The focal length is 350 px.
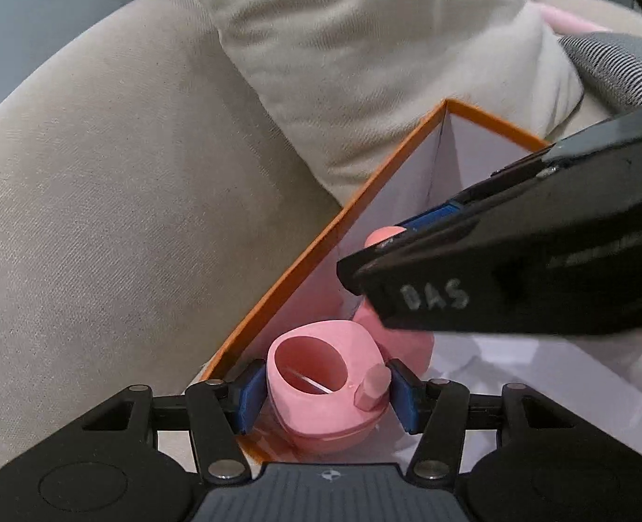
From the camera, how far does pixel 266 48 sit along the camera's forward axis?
0.205 m

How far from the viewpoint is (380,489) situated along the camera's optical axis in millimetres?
52

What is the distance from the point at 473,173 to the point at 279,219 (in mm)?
169

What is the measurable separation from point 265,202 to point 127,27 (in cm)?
20.2

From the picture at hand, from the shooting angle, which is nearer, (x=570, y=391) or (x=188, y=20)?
(x=570, y=391)

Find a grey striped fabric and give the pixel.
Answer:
(619, 65)

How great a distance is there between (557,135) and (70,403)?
548 mm

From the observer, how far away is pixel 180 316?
0.268 m

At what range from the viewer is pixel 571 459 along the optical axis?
0.049 meters

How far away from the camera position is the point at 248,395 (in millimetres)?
104

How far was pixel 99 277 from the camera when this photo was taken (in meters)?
0.223

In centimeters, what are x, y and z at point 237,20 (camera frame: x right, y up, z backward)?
(-5.8, 16.5, -19.3)

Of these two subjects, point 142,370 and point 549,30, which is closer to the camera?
point 142,370

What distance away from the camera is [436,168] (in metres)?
0.229

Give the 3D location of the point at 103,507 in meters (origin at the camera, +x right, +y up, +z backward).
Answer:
(-0.038, -0.041, -0.040)

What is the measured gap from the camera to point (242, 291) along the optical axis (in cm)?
29.9

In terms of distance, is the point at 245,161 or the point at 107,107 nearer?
the point at 107,107

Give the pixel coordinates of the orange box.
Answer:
(282,294)

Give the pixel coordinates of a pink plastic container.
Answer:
[329,386]

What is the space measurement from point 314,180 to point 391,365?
22.8 cm
